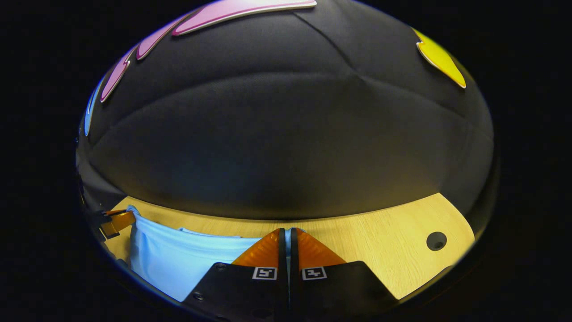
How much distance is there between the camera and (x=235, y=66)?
0.266ft

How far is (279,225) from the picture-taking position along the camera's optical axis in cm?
21.9

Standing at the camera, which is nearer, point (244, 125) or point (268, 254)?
point (268, 254)

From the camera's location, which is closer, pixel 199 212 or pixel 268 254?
pixel 268 254

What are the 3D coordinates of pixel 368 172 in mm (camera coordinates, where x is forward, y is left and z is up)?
(147, -96, -10)

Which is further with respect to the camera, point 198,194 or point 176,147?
point 198,194

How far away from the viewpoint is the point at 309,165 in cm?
14.1

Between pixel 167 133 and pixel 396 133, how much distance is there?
249 mm

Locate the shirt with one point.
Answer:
(178, 259)

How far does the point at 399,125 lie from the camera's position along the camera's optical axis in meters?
0.109

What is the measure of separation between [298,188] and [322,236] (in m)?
0.101

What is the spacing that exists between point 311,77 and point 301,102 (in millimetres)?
25

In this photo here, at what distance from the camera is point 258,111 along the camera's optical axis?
4.21 inches

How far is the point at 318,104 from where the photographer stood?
0.104 metres

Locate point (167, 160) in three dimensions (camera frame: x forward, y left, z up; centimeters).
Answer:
(13.4, 15.1, 0.7)

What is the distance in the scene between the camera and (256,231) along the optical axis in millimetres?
207

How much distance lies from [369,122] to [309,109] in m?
0.059

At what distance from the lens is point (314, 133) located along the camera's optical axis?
0.391 ft
